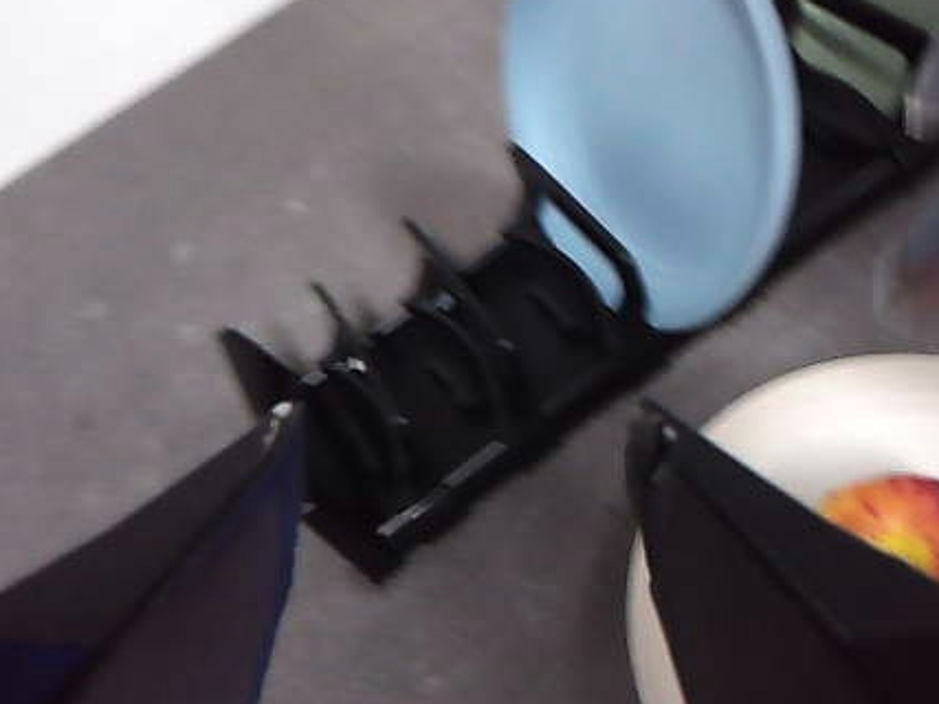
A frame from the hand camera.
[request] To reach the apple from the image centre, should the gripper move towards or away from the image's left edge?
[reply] away from
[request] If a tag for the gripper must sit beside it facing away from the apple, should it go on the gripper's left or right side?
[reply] left
